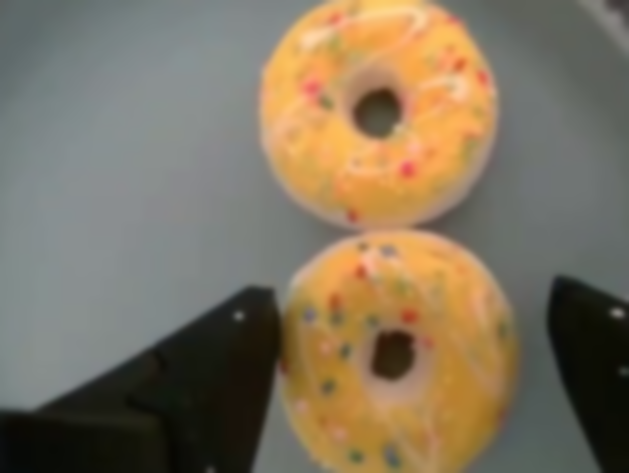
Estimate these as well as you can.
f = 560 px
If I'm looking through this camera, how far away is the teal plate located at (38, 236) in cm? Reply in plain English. About 12.8 cm from the camera.
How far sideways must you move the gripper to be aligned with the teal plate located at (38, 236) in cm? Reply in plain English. Just about 8.6 cm left.
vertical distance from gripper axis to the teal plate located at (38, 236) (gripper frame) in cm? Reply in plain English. The teal plate located at (38, 236) is 0.4 cm up.
